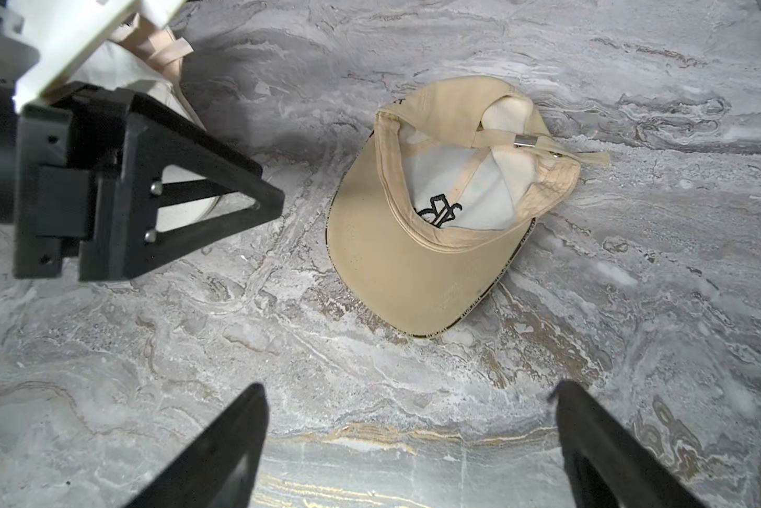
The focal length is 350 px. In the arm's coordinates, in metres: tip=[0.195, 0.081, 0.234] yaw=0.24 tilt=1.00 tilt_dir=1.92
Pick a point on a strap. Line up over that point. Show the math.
Strap: at (540, 145)
Spot straight below the gripper: (463, 416)
Offset right in the image: about 0.091 m
Offset up in the image: about 0.217 m
Image right, in the arm's axes = (cos(yaw), sin(yaw)) = (cos(0.24), sin(0.24)) = (0.971, 0.238)
Image up, in the arm's axes = (-sin(yaw), cos(yaw)) = (-0.238, 0.971)
Move = offset right * image right + offset up * image up = 0.091 * (0.971, 0.238) + 0.217 * (-0.238, 0.971) = (0.037, 0.232) m
Goal = tip + move = (0.195, 0.081) + (0.037, 0.232) = (0.232, 0.313) m
Length of the move = sqrt(0.037^2 + 0.232^2) = 0.235 m
Lined up to begin with (within 0.02 m)? 0.235 >= 0.02, so no
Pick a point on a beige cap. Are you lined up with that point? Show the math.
Beige cap: at (460, 169)
Spot straight below the gripper: (463, 416)
Offset right in the image: about 0.011 m
Offset up in the image: about 0.224 m
Image right, in the arm's axes = (cos(yaw), sin(yaw)) = (cos(0.24), sin(0.24)) = (0.971, 0.238)
Image up, in the arm's axes = (-sin(yaw), cos(yaw)) = (-0.238, 0.971)
Move = offset right * image right + offset up * image up = 0.011 * (0.971, 0.238) + 0.224 * (-0.238, 0.971) = (-0.043, 0.220) m
Goal = tip + move = (0.195, 0.081) + (-0.043, 0.220) = (0.152, 0.301) m
Length of the move = sqrt((-0.043)^2 + 0.220^2) = 0.224 m
Lined up (within 0.02 m)? 0.224 >= 0.02, so no
